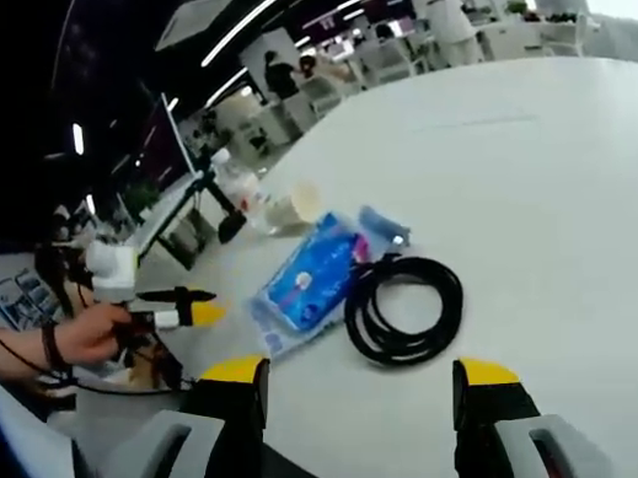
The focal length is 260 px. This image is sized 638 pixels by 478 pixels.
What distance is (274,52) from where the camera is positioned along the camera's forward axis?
114.30 inches

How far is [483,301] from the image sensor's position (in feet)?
0.618

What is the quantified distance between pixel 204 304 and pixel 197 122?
5.249 metres

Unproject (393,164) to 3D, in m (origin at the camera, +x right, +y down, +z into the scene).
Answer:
(0.129, -0.132, 0.428)

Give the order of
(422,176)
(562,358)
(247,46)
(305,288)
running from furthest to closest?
1. (247,46)
2. (422,176)
3. (305,288)
4. (562,358)

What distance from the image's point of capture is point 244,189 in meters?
0.420

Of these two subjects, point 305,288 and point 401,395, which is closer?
point 401,395

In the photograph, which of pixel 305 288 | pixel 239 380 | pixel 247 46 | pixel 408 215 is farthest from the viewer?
pixel 247 46

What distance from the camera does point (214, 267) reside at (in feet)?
1.736

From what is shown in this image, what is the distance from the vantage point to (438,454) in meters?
0.123

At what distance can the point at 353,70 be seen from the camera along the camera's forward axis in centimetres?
281.7

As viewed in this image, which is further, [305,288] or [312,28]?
[312,28]

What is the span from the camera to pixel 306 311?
272 mm

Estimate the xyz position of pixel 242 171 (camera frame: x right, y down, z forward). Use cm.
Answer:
(-13.1, -11.3, 41.9)

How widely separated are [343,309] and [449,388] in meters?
0.123

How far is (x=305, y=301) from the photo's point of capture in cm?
28.1

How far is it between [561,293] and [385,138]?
0.478 metres

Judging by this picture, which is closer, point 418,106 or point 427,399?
point 427,399

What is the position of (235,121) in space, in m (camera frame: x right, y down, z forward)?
(-1.628, -2.186, 4.365)

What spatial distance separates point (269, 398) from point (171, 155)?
63.8 cm

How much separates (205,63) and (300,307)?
17.800ft

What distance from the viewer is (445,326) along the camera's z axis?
187 mm

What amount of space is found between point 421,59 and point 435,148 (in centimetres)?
282.0
